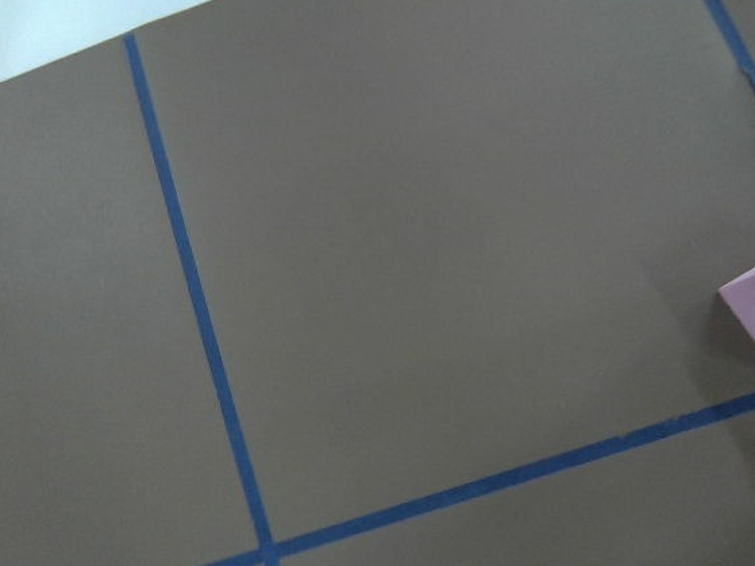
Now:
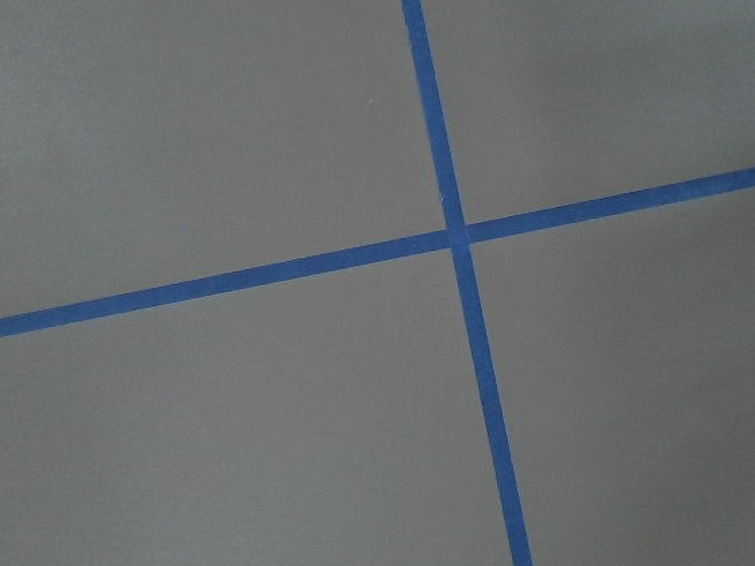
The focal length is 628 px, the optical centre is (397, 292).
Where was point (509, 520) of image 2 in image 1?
out of view
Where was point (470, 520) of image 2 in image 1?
out of view
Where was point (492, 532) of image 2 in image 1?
out of view
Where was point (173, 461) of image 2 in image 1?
out of view
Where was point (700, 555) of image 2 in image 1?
out of view
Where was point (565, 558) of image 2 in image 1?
out of view
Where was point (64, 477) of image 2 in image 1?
out of view
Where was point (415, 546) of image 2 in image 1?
out of view
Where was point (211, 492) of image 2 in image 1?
out of view
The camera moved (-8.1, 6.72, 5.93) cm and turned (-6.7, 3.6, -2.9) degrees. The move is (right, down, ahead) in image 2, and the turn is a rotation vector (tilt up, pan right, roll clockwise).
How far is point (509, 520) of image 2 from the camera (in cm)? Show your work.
In image 1: out of view, so can't triangulate
Estimated depth: about 32.6 cm
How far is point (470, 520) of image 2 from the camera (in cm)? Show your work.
In image 1: out of view, so can't triangulate
Estimated depth: about 32.7 cm
